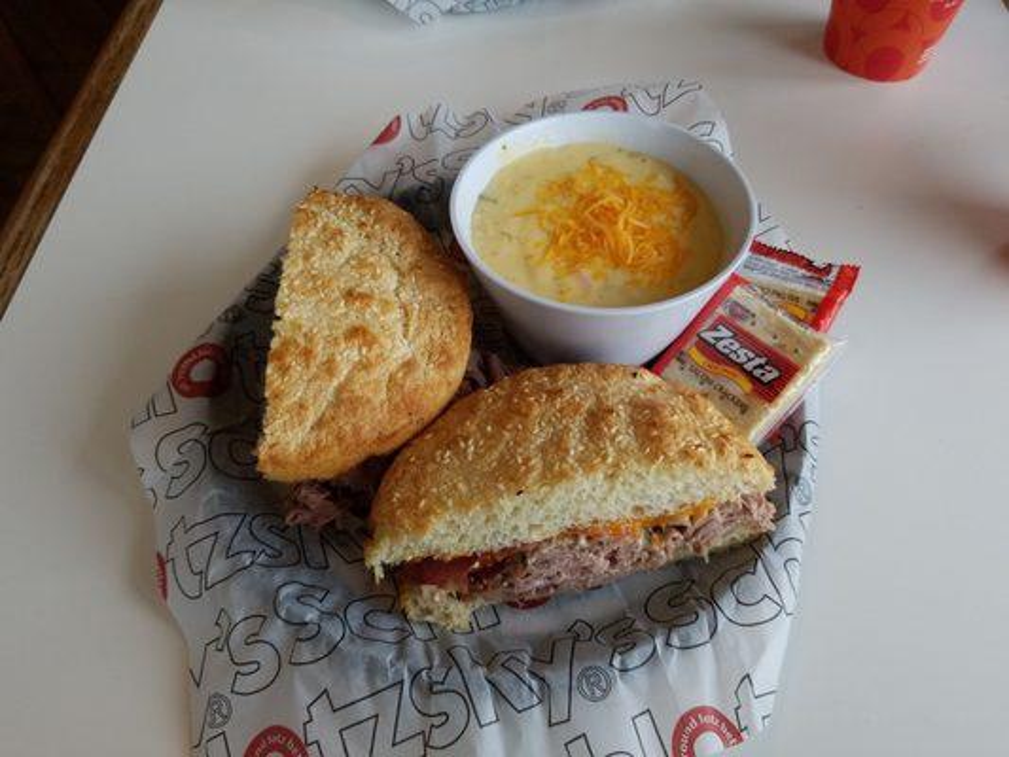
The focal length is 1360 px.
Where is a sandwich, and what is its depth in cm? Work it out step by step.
Position in the image: (563, 489)
Edges: (366, 545), (756, 451)
Size in the image = sqrt((756 - 366)^2 + (545 - 451)^2) = 401 px
Real size: about 13.4 cm
Depth = focal length * real size / size in the image = 1360 * 13.4 / 401 = 45.4 cm
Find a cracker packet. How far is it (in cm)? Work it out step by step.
Position in the image: (748, 358)
Edges: (676, 339), (818, 377)
Size in the image = sqrt((818 - 676)^2 + (377 - 339)^2) = 147 px
Real size: about 5.3 cm
Depth = focal length * real size / size in the image = 1360 * 5.3 / 147 = 49.0 cm
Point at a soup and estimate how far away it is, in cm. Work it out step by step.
Position in the image: (597, 226)
Edges: (474, 212), (724, 243)
Size in the image = sqrt((724 - 474)^2 + (243 - 212)^2) = 252 px
Real size: about 9.3 cm
Depth = focal length * real size / size in the image = 1360 * 9.3 / 252 = 50.2 cm
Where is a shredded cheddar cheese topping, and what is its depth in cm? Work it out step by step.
Position in the image: (614, 224)
Edges: (521, 212), (686, 233)
Size in the image = sqrt((686 - 521)^2 + (233 - 212)^2) = 166 px
Real size: about 6.1 cm
Depth = focal length * real size / size in the image = 1360 * 6.1 / 166 = 50.0 cm
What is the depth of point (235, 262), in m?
0.558
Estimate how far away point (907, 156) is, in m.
0.599
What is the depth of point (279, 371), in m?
0.459
